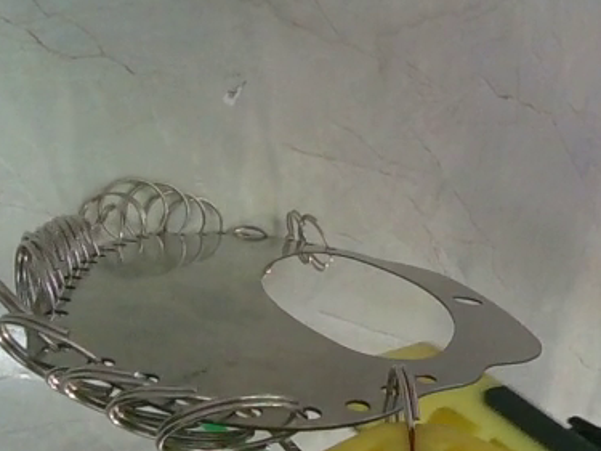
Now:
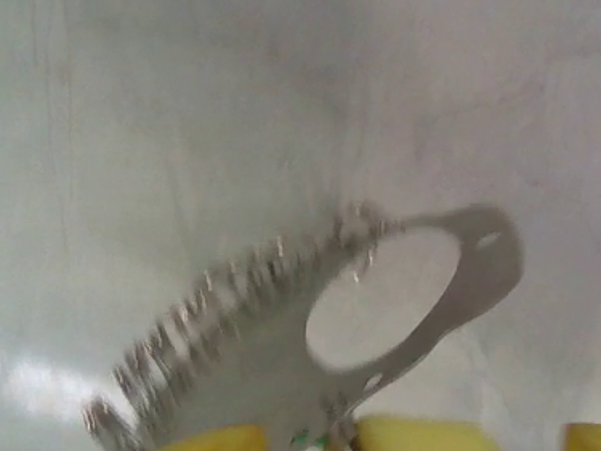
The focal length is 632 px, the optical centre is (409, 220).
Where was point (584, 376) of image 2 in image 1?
[562, 291]
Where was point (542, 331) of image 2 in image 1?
[520, 249]
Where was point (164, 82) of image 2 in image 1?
out of view
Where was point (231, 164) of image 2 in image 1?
[176, 91]
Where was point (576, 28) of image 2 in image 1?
out of view
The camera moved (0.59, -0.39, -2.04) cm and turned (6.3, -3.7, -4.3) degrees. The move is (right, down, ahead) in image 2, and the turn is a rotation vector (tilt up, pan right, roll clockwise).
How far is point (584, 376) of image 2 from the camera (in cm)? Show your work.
Match in image 1: (562, 291)
Lens distortion: small
Without the rotation = (562, 291) rotated by (-6.3, 3.7, 4.3) degrees = (601, 378)
Parallax in x = 601 − 584 = 17 px
Pixels from centre = 601 − 409 = 192 px
Depth = (focal length × move right − pixels from centre × move ahead) ÷ parallax = (632 × 0.59 − 192 × (-2.04)) ÷ 17 = (372.88 − (-391.68)) ÷ 17 = 764.56 ÷ 17 = 45.0 cm
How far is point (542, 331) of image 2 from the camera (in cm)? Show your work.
Match in image 1: (520, 249)
Lens distortion: small
Without the rotation = (520, 249) rotated by (-6.3, 3.7, 4.3) degrees = (559, 330)
Parallax in x = 559 − 542 = 17 px
Pixels from centre = 559 − 409 = 150 px
Depth = (focal length × move right − pixels from centre × move ahead) ÷ parallax = (632 × 0.59 − 150 × (-2.04)) ÷ 17 = (372.88 − (-306)) ÷ 17 = 678.88 ÷ 17 = 39.9 cm
